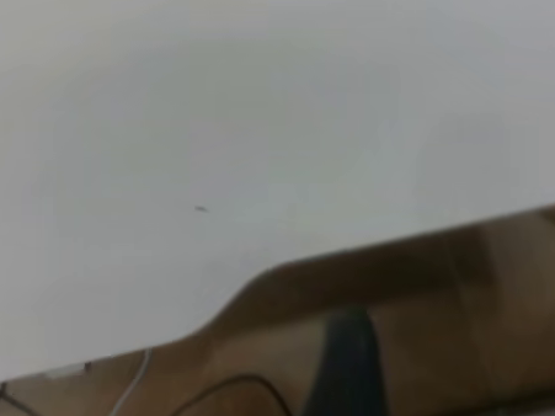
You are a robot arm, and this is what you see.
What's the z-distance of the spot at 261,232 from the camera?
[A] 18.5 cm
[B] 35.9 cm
B
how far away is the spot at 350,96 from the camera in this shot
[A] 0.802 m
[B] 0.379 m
B
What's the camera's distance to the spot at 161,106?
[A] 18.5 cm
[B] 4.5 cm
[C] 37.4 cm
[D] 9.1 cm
C
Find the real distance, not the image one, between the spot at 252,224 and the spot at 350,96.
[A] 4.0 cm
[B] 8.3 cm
B
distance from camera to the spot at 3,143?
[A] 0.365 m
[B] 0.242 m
A
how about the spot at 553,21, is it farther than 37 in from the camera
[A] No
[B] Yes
A
